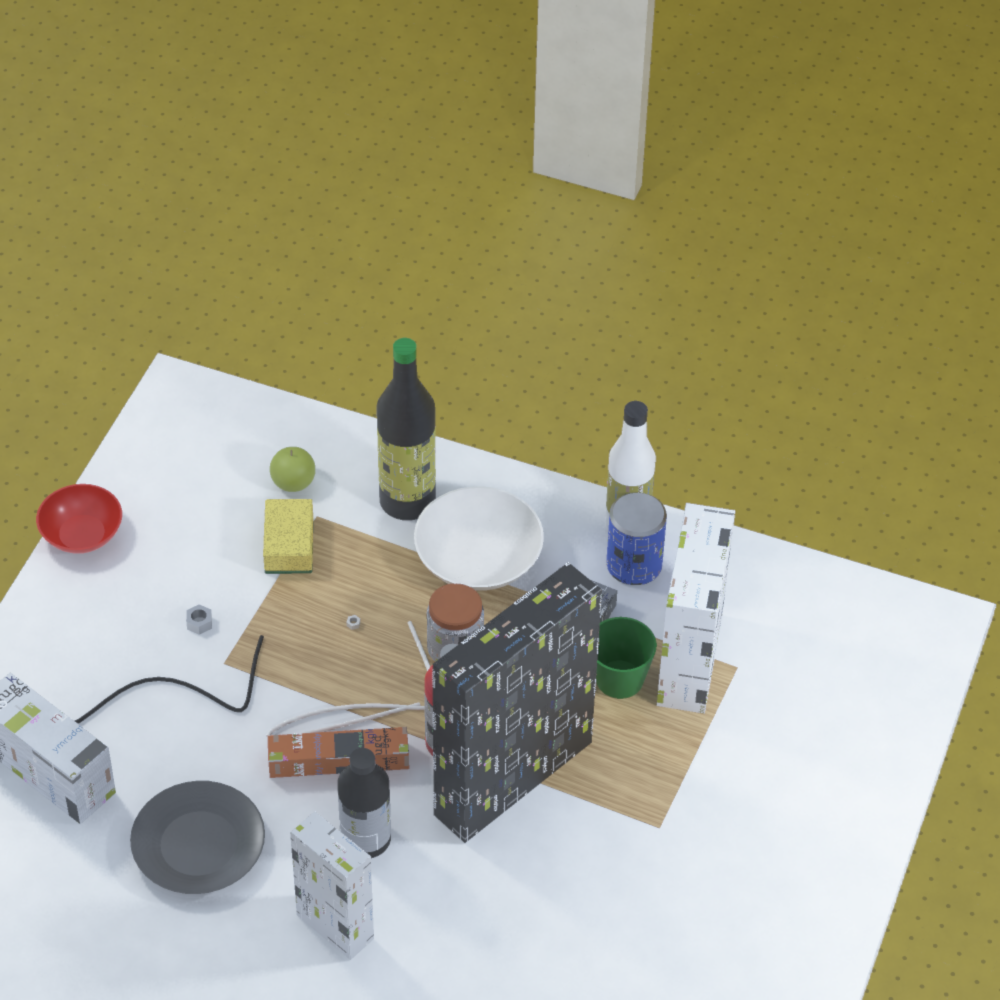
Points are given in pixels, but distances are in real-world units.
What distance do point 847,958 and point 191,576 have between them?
3.264ft

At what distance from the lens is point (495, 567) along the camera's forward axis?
3.71 m

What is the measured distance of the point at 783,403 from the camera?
4.73 meters

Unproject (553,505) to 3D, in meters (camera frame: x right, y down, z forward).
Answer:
(0.072, 0.007, 3.782)

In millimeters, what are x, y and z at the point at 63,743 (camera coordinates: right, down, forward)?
(-527, 294, 3404)

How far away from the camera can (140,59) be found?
5.25m

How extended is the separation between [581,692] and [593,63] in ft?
5.61

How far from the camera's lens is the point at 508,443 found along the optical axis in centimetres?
466.1

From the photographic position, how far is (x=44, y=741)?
3406 millimetres

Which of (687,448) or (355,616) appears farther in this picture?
(687,448)

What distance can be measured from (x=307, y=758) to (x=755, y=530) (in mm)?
1287

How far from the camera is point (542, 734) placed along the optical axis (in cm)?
341.2

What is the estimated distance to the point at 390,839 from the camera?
343.5 centimetres

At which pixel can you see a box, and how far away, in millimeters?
[53, 751], 3397 millimeters

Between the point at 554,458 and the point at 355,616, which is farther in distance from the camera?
the point at 554,458

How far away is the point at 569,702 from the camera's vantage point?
3.41 meters

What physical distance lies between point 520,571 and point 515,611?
0.42 meters

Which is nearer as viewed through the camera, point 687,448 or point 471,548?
point 471,548
